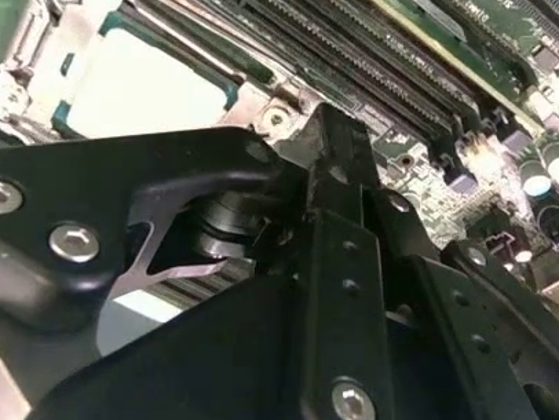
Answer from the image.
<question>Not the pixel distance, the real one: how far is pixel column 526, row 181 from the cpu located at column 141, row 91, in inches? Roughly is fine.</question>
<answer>5 in</answer>
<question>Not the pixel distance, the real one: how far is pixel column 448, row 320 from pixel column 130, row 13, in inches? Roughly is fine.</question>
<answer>5 in</answer>
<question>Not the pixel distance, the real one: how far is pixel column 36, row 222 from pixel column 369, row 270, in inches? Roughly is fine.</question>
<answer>2 in</answer>
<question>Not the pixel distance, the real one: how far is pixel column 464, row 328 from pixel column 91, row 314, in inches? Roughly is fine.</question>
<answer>2 in</answer>
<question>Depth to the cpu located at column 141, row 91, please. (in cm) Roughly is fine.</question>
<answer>16 cm</answer>
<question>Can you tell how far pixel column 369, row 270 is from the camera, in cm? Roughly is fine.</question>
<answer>9 cm</answer>
